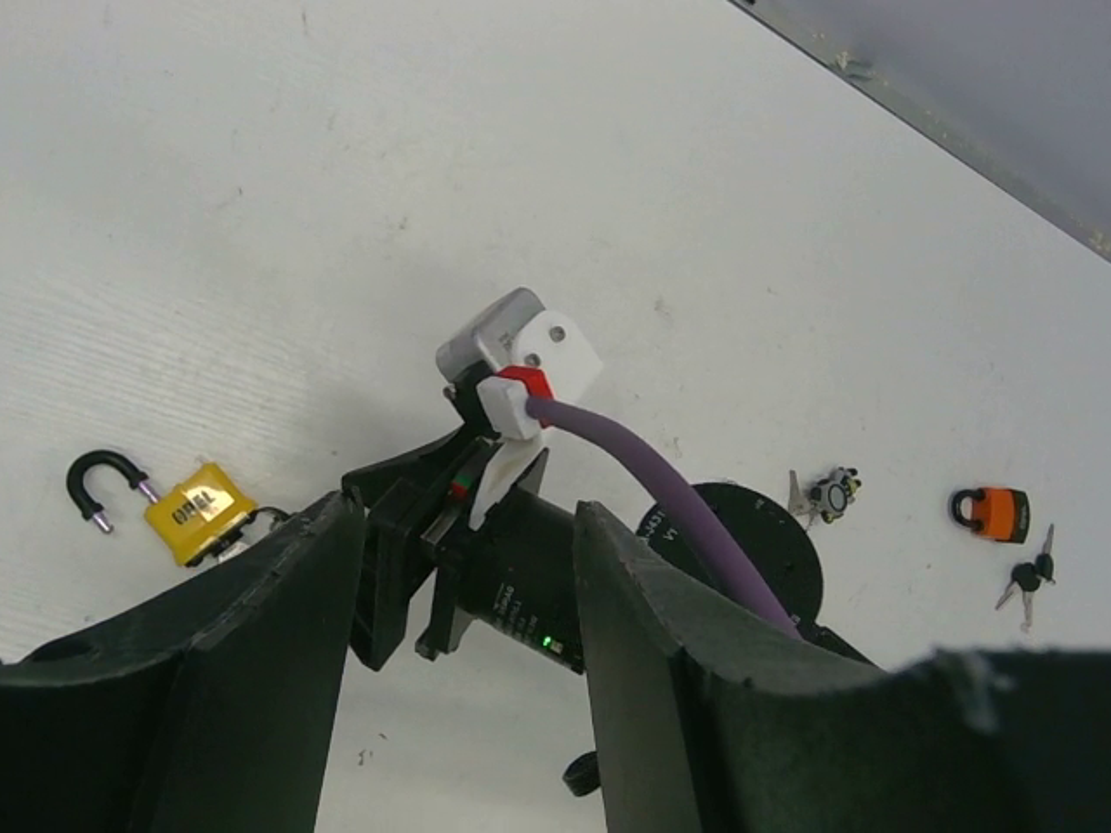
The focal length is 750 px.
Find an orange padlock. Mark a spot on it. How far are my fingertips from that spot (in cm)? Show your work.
Where the fingertips would meet: at (464, 511), depth: about 14.9 cm
Orange padlock: at (999, 519), depth: about 62.6 cm
Ahead = object depth - fingertip depth = 62.6 - 14.9 = 47.7 cm
Right of the fingertips: about 43.3 cm
Down from the fingertips: about 6.2 cm
Straight-line distance = sqrt(ahead^2 + right^2 + down^2) = sqrt(47.7^2 + 43.3^2 + 6.2^2) = 64.7 cm
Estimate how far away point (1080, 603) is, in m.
0.692
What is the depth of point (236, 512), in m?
0.388
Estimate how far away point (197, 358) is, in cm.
41.3
